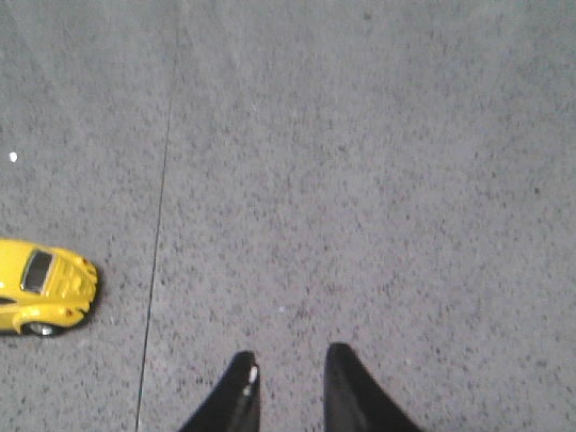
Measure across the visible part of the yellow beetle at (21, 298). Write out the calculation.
True span: about 4.8 cm
Endpoints: (19, 332), (26, 241)
Span in pixels = sqrt((26 - 19)^2 + (332 - 241)^2) = 91 px
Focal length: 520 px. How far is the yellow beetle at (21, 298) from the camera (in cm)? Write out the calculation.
Distance from the camera = focal length * true span / span in pixels = 520 * 4.8 / 91 = 27.4 cm
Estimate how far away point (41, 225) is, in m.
0.338
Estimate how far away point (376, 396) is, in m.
0.090
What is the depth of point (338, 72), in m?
0.420
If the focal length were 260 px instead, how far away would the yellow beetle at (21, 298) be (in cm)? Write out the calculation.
Distance from the camera = focal length * true span / span in pixels = 260 * 4.8 / 91 = 13.7 cm
